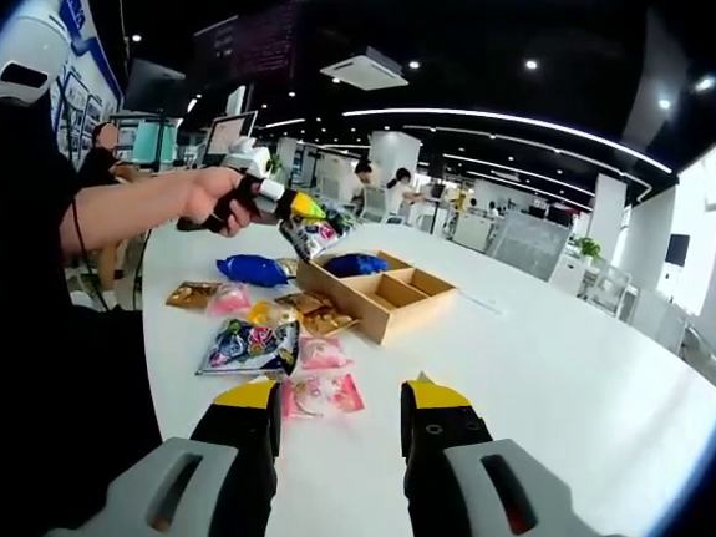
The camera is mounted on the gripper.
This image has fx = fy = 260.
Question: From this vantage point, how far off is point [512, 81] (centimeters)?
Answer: Estimated at 222.3 cm.

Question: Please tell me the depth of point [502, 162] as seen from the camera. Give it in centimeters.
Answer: It's about 502.2 cm away.

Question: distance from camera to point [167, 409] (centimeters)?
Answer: It's roughly 14.8 cm from the lens.

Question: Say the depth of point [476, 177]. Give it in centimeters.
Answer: It's about 537.9 cm away.

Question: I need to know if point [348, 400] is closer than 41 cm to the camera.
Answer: Yes

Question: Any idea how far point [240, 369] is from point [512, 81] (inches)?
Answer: Estimated: 148.0 in.

